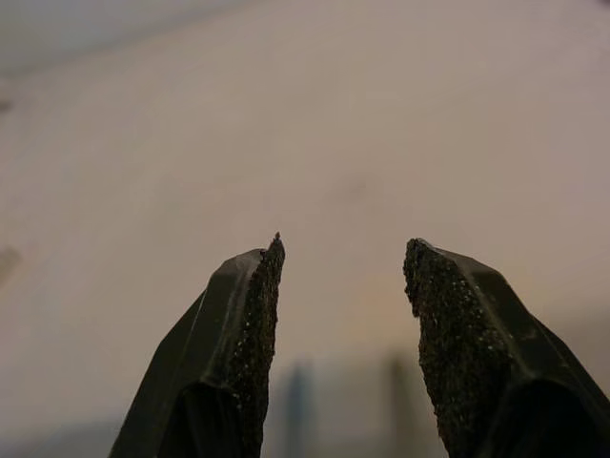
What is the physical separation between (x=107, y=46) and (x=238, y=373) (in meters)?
0.988

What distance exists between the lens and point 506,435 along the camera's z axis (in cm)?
6.1

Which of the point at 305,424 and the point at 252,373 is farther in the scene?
the point at 305,424

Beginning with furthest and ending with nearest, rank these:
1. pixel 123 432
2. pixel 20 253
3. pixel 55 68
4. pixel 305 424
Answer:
1. pixel 55 68
2. pixel 20 253
3. pixel 305 424
4. pixel 123 432

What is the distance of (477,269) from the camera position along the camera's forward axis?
7.7 cm

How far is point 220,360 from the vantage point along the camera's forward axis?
0.061m

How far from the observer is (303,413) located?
0.482 ft

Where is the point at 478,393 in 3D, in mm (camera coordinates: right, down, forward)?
(30, 29, 66)

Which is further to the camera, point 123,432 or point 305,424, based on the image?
point 305,424

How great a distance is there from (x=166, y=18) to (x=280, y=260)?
93.6 cm

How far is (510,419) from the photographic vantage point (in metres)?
0.060

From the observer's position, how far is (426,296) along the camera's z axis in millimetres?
93

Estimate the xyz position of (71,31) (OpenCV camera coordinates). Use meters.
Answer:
(-0.517, -0.431, 0.868)

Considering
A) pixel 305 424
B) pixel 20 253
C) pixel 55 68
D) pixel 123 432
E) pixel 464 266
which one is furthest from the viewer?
pixel 55 68

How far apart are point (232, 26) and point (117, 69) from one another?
234mm

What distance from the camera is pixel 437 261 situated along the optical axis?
8.7cm

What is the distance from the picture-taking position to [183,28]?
803mm

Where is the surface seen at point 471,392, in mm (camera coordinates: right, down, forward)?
(29, 29, 68)

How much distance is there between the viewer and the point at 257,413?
0.073m

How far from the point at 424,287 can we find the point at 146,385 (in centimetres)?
6.4

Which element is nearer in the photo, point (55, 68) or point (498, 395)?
point (498, 395)

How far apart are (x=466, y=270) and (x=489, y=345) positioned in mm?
17
